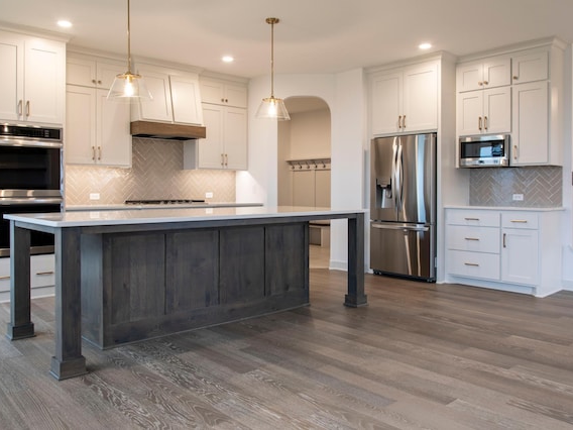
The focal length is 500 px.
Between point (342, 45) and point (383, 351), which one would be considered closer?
point (383, 351)

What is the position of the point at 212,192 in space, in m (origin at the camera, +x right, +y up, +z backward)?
(-1.02, 0.31, -6.91)

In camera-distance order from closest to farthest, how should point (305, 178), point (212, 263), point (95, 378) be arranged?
1. point (95, 378)
2. point (212, 263)
3. point (305, 178)

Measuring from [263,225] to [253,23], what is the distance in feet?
6.37

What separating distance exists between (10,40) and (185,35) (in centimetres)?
160

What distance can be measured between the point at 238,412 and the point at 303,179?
25.0 feet

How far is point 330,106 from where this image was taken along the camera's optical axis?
655 cm

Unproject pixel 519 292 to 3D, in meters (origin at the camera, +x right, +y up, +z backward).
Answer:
(2.38, -0.79, -5.20)

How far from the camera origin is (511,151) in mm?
5385

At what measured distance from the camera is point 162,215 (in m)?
3.27

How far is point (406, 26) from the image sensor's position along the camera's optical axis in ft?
15.6

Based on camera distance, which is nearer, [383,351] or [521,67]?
[383,351]

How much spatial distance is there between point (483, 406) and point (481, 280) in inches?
130

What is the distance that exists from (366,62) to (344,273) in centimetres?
256

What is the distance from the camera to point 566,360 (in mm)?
3088

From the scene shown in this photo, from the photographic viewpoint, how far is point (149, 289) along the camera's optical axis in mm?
3427

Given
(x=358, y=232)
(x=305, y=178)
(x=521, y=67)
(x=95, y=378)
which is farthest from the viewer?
(x=305, y=178)

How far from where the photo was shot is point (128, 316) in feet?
10.9

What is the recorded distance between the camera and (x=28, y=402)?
7.93 ft

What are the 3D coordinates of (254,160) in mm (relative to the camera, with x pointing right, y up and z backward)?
(-435, 737, -6860)

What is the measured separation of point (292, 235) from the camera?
14.4 ft

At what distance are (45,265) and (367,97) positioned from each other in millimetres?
4157

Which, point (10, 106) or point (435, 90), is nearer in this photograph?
point (10, 106)
